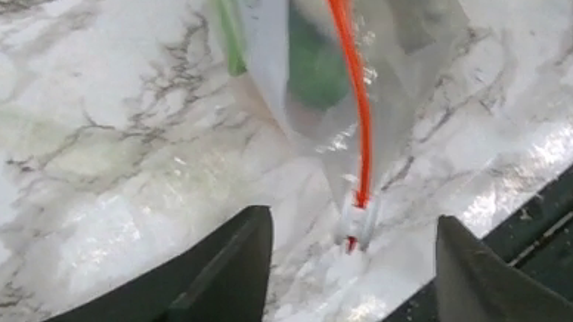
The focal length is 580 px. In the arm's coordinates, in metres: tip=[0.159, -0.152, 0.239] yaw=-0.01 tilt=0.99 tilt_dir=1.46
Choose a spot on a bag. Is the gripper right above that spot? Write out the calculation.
Bag: at (304, 24)
Going straight down, the gripper lands at: (314, 223)
Offset right in the image ≈ -0.010 m
Offset up in the image ≈ 0.082 m
Image right, in the arm's axes = (cos(yaw), sin(yaw)) = (cos(-0.01), sin(-0.01)) = (1.000, -0.010)
Image up, in the arm's axes = (-sin(yaw), cos(yaw)) = (0.010, 1.000)
Move = offset right · image right + offset up · image up = -0.010 · (1.000, -0.010) + 0.082 · (0.010, 1.000) = (-0.009, 0.082) m
Goal = tip + move = (0.159, -0.152) + (-0.009, 0.082) = (0.150, -0.070) m
Length of the move = √((-0.009)² + 0.082²) = 0.082 m
Lined up (within 0.02 m)? 0.082 ≥ 0.02, so no
